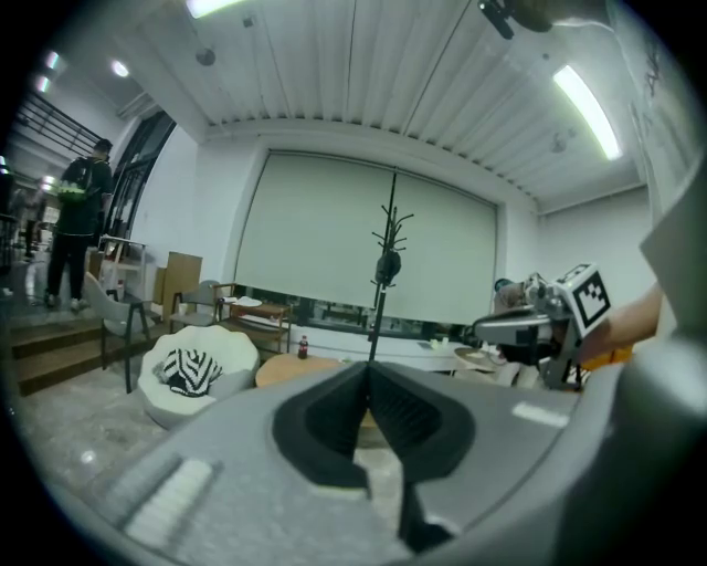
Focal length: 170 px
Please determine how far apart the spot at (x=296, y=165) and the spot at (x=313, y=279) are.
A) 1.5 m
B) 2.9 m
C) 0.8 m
A
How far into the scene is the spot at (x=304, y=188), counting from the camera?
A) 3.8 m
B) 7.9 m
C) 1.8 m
C
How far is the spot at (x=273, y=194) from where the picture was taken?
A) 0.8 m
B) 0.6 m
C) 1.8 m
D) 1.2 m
C
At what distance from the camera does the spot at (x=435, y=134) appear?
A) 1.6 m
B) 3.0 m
A
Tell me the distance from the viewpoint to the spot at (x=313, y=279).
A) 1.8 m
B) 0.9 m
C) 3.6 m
A
